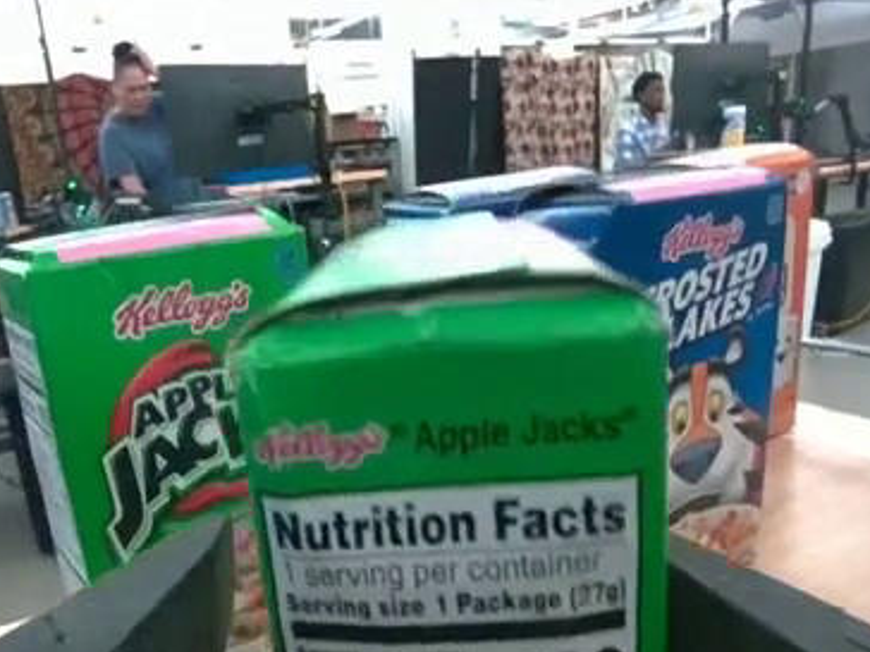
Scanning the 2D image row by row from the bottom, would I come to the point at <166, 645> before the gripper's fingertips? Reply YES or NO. YES.
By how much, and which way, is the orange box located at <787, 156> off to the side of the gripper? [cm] Should be 17.0 centimetres to the right.
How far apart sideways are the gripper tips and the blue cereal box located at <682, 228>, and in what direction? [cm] My estimate is 7.4 centimetres to the right.
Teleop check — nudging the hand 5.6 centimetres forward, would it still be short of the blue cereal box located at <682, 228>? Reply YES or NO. YES
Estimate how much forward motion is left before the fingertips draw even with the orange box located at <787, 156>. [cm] About 24.0 centimetres, forward only.
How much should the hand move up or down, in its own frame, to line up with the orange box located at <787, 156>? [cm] The up/down offset of the orange box located at <787, 156> from the tool axis, in the tool frame, is 4.7 centimetres up.
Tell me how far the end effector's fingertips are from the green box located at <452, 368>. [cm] Around 4.9 centimetres to the green box located at <452, 368>.
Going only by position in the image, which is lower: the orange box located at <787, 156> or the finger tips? The finger tips are lower in the image.
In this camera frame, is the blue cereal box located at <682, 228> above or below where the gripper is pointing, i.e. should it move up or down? Shift up.
